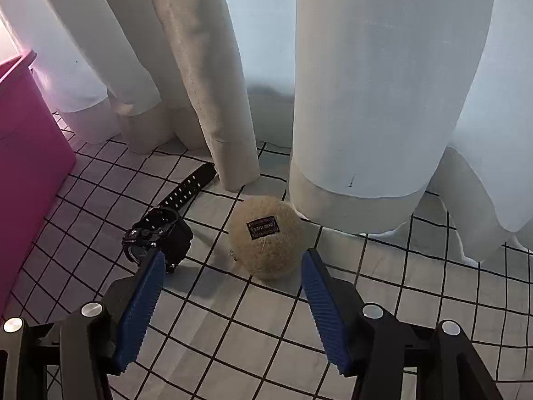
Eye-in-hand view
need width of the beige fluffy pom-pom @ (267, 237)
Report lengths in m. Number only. 0.064
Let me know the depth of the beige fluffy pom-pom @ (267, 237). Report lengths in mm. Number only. 221
